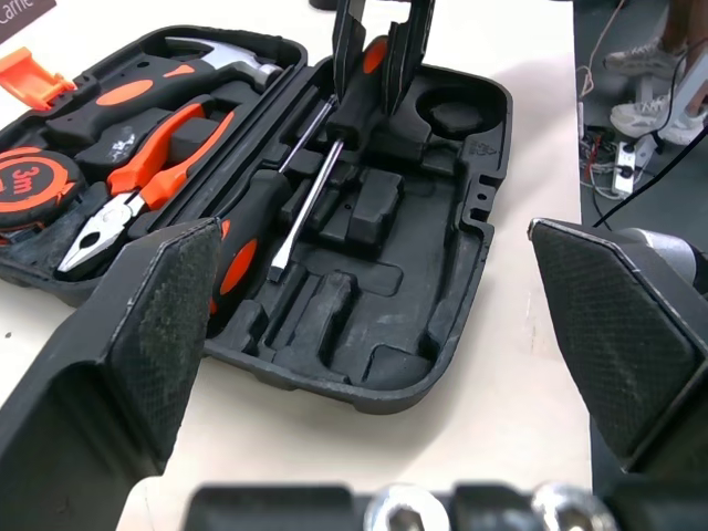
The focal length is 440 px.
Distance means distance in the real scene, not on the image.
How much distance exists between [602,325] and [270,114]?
0.797ft

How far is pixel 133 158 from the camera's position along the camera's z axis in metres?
0.254

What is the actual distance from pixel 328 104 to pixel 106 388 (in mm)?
264

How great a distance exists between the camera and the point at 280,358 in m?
0.184

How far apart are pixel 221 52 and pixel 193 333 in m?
0.306

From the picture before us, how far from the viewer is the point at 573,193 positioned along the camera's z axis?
29.0 cm

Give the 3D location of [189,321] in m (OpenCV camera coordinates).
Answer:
(-0.030, 0.010, 0.078)

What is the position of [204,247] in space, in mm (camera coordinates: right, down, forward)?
(-30, -3, 87)

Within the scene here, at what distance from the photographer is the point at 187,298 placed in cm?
7.7

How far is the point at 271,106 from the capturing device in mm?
279

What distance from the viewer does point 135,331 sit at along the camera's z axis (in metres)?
0.060

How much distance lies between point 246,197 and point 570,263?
18.1 centimetres

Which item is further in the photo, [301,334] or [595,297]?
[301,334]

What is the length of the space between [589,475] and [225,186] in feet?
0.705

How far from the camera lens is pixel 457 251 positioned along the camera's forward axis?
0.211m

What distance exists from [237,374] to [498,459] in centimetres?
12.0

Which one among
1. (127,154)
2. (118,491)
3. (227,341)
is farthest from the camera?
(127,154)

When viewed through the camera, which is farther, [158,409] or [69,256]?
[69,256]

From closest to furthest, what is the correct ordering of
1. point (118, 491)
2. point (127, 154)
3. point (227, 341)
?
point (118, 491) → point (227, 341) → point (127, 154)

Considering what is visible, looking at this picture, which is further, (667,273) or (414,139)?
(414,139)

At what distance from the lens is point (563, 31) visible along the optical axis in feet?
1.501

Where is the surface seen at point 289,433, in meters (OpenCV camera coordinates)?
(-0.028, 0.072, 0.185)

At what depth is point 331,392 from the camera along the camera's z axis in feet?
0.560
